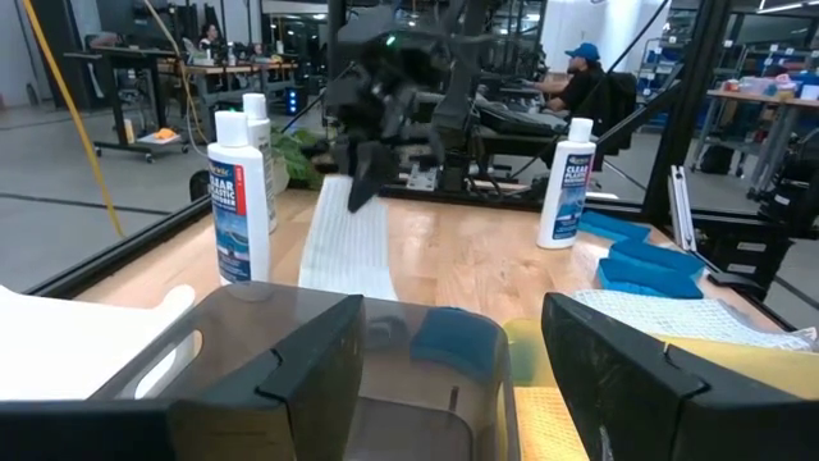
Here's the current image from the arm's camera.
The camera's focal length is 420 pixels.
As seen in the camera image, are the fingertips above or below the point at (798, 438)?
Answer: above
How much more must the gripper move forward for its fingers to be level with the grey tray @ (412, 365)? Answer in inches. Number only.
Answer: 5.8
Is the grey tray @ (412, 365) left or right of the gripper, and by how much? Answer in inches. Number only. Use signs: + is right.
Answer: -0.4
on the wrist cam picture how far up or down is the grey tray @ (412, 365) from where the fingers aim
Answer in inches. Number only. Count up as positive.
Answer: -5.1
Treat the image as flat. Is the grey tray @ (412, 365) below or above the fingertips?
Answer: below
